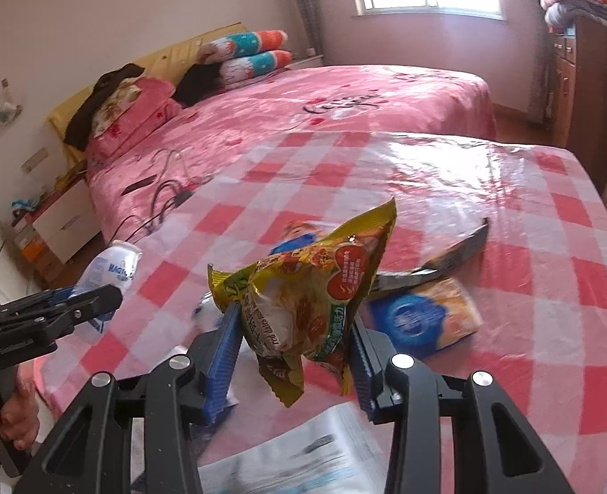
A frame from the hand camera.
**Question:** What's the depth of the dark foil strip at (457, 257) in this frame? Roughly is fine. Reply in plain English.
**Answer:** Approximately 20cm.

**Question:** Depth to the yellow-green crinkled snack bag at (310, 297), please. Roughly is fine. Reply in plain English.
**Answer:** Around 10cm.

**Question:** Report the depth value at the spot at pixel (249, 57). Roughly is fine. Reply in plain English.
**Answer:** I'd estimate 171cm.

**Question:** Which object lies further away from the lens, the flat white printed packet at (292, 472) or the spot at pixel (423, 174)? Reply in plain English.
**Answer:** the spot at pixel (423, 174)

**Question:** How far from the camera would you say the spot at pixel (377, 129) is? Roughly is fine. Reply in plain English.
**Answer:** I'd say 64cm.

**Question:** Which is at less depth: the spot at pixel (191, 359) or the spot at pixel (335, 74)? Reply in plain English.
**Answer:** the spot at pixel (191, 359)

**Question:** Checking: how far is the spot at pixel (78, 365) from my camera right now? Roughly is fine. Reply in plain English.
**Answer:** Roughly 21cm.

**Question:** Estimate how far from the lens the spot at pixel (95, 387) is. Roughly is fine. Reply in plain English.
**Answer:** About 5cm from the camera.

